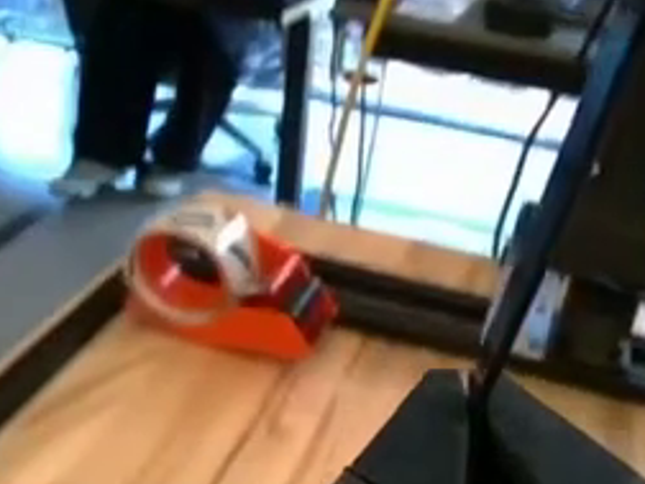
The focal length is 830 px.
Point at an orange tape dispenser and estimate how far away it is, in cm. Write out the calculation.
Position in the image: (223, 285)
Endpoints: (135, 240), (323, 327)
Size in pixels = √((323 - 135)² + (327 - 240)²) = 207 px
Real size ≈ 16.4 cm
Distance from the camera = focal length · real size / size in pixels = 830 · 16.4 / 207 = 65.8 cm
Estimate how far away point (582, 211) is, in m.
0.58
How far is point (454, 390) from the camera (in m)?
0.10
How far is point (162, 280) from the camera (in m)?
0.66
